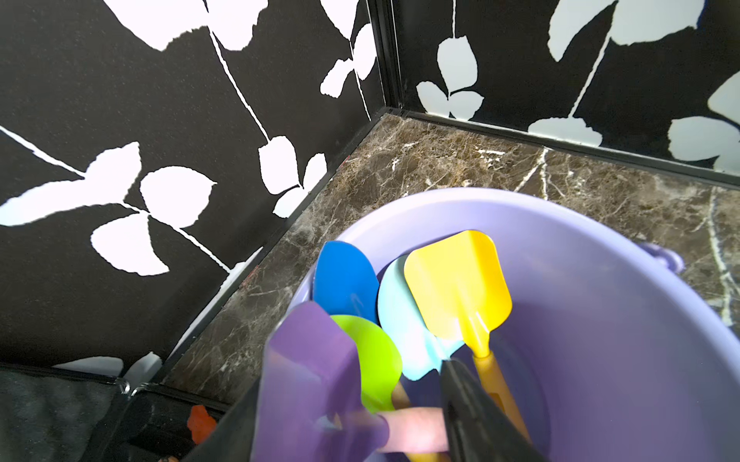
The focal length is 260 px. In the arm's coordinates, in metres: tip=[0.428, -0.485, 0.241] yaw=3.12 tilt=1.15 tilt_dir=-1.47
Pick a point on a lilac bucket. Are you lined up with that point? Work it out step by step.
Lilac bucket: at (628, 352)
Spot straight below the gripper: (418, 414)
Offset right in the picture ≈ 0.130 m
Offset up in the picture ≈ 0.017 m
Picture right, in the arm's axes = (cos(yaw), sin(yaw)) = (cos(3.12), sin(3.12)) = (-1.000, 0.022)
Picture up, in the arm's axes = (-sin(yaw), cos(yaw)) = (-0.022, -1.000)
Move = offset right * picture right + offset up * picture up = 0.130 * (-1.000, 0.022) + 0.017 * (-0.022, -1.000) = (-0.130, -0.014) m
New position = tip + move = (0.428, -0.485) + (-0.130, -0.014) = (0.298, -0.499) m
Length of the move = sqrt((-0.130)^2 + (-0.014)^2) = 0.131 m
Lined up (within 0.02 m)? 0.131 >= 0.02, so no
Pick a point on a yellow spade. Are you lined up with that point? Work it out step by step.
Yellow spade: at (453, 275)
Spot straight below the gripper: (418, 414)
Offset right in the picture ≈ 0.047 m
Offset up in the picture ≈ 0.071 m
Picture right, in the arm's axes = (cos(yaw), sin(yaw)) = (cos(3.12), sin(3.12)) = (-1.000, 0.022)
Picture up, in the arm's axes = (-sin(yaw), cos(yaw)) = (-0.022, -1.000)
Move = offset right * picture right + offset up * picture up = 0.047 * (-1.000, 0.022) + 0.071 * (-0.022, -1.000) = (-0.049, -0.070) m
New position = tip + move = (0.428, -0.485) + (-0.049, -0.070) = (0.379, -0.555) m
Length of the move = sqrt((-0.049)^2 + (-0.070)^2) = 0.085 m
Lined up (within 0.02 m)? 0.085 >= 0.02, so no
